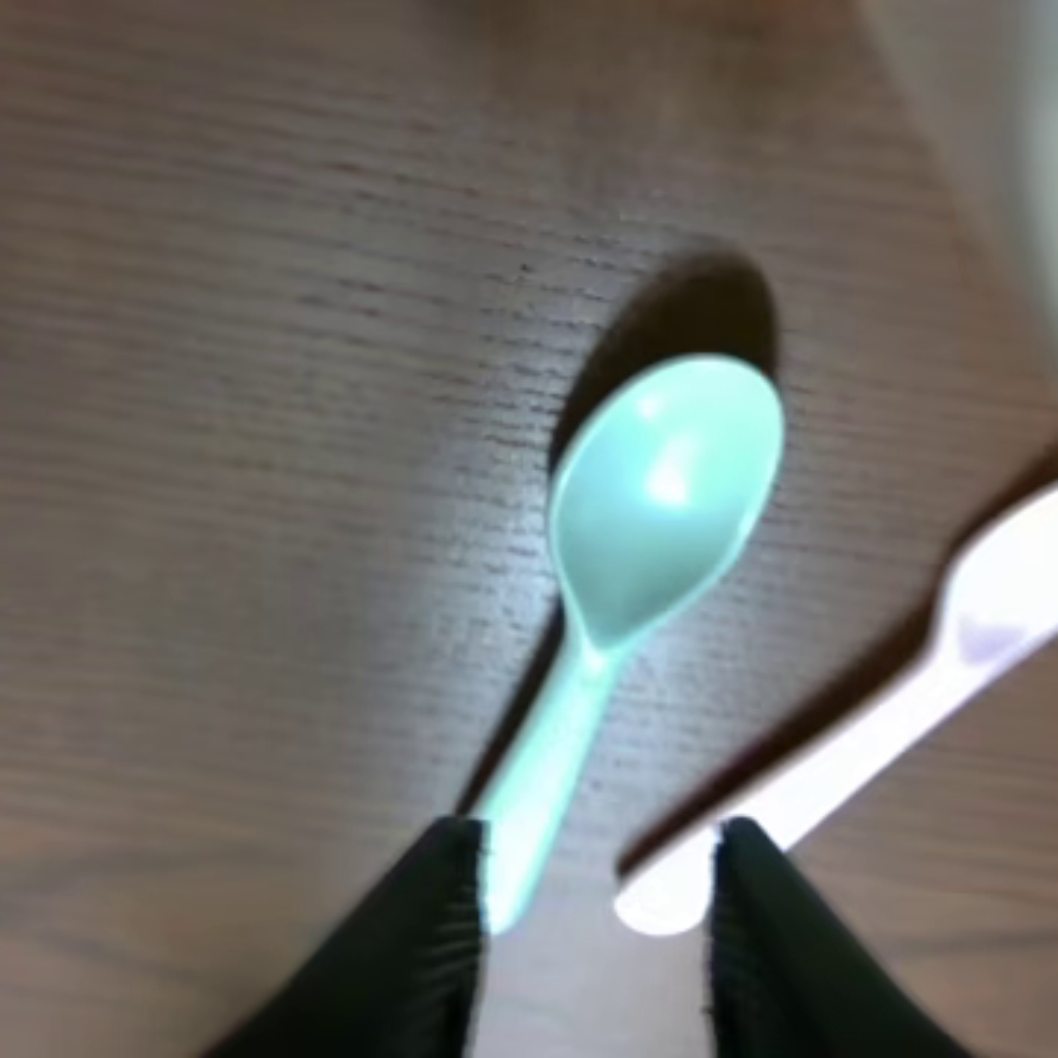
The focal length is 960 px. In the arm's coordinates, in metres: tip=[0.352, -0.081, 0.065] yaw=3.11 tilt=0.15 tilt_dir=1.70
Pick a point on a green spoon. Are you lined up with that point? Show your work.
Green spoon: at (674, 454)
Spot straight below the gripper: (565, 502)
Error right in the picture ≈ 0.017 m
Error up in the picture ≈ 0.011 m
Picture right, in the arm's axes = (cos(yaw), sin(yaw)) = (cos(3.11), sin(3.11)) = (-1.000, 0.032)
Picture up, in the arm's axes = (-sin(yaw), cos(yaw)) = (-0.032, -1.000)
Move = error right × picture right + error up × picture up = 0.017 × (-1.000, 0.032) + 0.011 × (-0.032, -1.000) = (-0.017, -0.010) m
Target = tip + move = (0.352, -0.081) + (-0.017, -0.010) = (0.335, -0.091) m
Distance to move = √((-0.017)² + (-0.010)²) = 0.01972 m
Lined up (within 0.02 m)? 0.01972 < 0.02, so yes
